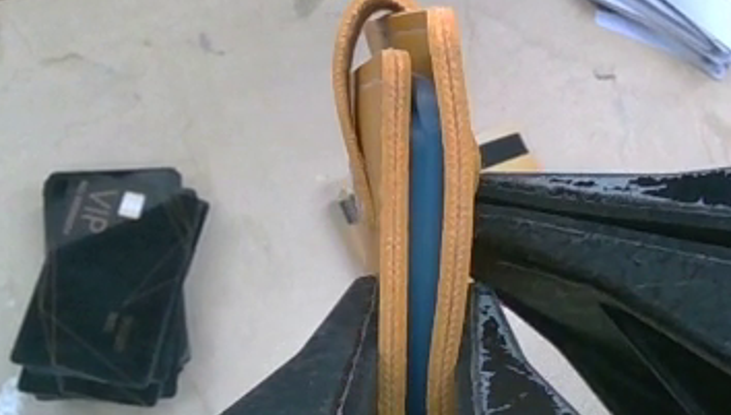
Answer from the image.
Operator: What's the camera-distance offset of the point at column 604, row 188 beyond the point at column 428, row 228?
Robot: Around 2.7 cm, I think.
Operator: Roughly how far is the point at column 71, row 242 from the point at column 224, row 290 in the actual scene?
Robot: Just about 7.3 cm.
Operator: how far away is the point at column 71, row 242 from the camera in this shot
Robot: That's 38.9 cm.
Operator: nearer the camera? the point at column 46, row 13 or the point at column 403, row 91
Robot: The point at column 403, row 91 is closer.
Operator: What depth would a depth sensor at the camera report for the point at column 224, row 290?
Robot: Somewhere near 42.7 cm.
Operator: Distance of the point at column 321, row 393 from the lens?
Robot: I'd say 9.6 cm.
